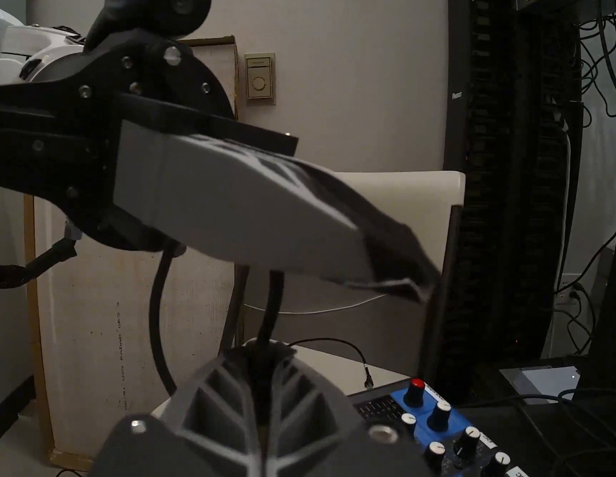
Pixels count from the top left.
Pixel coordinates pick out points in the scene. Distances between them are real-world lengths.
> Point x=457, y=469 is how far from point x=140, y=305? No need to be exact.
around 90 centimeters
> Quick one: point x=14, y=235 nearer the lens than point x=60, y=267?
no
> Using depth, how far is point x=60, y=267 from point x=14, y=235? No need to be exact.
around 35 centimeters
